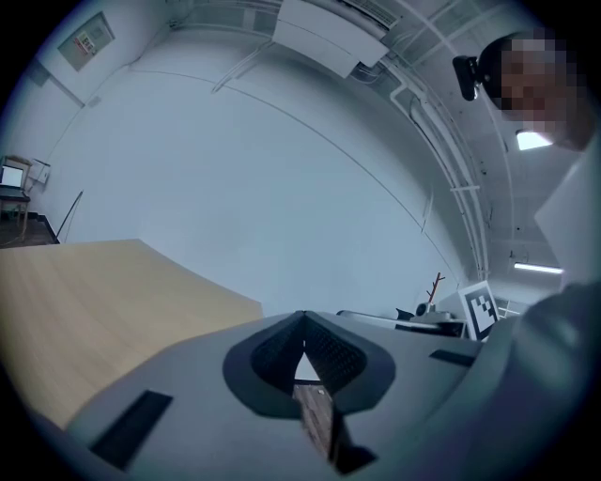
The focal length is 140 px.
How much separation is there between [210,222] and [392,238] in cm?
154.0

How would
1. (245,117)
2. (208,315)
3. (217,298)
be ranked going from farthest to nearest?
1. (245,117)
2. (217,298)
3. (208,315)

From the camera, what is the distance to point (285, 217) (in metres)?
0.938

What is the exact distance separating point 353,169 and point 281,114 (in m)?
0.743

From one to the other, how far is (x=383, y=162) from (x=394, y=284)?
4.103 feet

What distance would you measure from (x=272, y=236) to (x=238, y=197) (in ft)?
1.108

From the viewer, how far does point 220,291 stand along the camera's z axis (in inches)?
30.10

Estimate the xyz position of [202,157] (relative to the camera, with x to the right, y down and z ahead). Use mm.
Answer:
(-658, -562, 757)

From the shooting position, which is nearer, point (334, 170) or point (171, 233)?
point (171, 233)

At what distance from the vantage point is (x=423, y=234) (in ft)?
4.677

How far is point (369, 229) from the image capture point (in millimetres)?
1154

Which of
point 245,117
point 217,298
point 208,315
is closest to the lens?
point 208,315

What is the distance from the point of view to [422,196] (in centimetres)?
138.2

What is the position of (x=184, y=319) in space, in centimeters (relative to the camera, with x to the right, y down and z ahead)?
(-43.7, 29.8, 40.4)

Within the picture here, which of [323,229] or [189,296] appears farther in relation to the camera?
[323,229]

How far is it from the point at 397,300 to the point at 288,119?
2032 millimetres

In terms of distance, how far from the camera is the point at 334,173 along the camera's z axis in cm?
103.5

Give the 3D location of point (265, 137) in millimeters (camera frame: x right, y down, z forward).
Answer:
(-253, -743, 869)

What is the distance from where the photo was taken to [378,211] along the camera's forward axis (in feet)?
3.871

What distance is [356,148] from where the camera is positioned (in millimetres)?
1079

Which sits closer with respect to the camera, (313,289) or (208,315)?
(208,315)

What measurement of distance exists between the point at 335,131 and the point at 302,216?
82.2cm

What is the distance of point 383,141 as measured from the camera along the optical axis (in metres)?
1.169
